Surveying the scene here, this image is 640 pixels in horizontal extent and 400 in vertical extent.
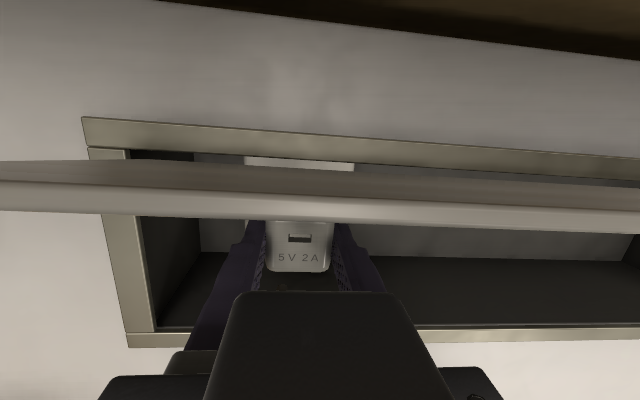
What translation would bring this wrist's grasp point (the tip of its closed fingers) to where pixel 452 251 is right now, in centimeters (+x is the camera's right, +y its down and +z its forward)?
(13.9, 3.0, 7.9)

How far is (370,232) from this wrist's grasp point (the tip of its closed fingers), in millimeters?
87

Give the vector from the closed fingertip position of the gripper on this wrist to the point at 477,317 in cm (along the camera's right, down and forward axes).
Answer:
(11.8, 6.0, 0.6)

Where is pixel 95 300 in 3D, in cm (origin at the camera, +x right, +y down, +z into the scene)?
(-11.5, 5.1, 13.3)

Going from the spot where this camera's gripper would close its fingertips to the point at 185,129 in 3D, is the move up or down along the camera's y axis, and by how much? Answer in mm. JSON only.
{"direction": "up", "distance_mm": 48}

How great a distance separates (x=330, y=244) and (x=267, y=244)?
0.035 meters

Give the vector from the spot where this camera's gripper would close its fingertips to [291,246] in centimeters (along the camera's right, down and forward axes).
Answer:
(-0.2, 0.7, -2.6)

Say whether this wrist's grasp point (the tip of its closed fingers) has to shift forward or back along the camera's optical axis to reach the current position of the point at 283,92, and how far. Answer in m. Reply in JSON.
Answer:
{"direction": "back", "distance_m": 0.058}

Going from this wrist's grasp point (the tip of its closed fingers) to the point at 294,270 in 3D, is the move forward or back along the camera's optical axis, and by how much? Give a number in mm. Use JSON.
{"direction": "back", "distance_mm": 20}

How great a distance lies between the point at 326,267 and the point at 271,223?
4.1 cm

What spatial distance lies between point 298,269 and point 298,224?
0.092 feet

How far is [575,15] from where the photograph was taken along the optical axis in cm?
9.7

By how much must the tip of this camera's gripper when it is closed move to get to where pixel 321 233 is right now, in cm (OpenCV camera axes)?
(1.4, 0.0, -2.7)

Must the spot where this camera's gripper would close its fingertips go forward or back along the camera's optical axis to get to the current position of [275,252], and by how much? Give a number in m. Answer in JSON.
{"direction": "back", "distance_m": 0.026}

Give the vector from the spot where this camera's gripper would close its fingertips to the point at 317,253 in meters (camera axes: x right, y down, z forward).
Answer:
(0.012, 0.011, -0.023)

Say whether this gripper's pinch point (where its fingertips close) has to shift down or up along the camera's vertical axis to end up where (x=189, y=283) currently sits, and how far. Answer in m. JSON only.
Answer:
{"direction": "down", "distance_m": 0.040}

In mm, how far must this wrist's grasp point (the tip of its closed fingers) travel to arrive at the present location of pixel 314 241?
28

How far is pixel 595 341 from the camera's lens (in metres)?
0.179

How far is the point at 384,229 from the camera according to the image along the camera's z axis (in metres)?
0.231

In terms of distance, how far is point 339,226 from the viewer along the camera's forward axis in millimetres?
153
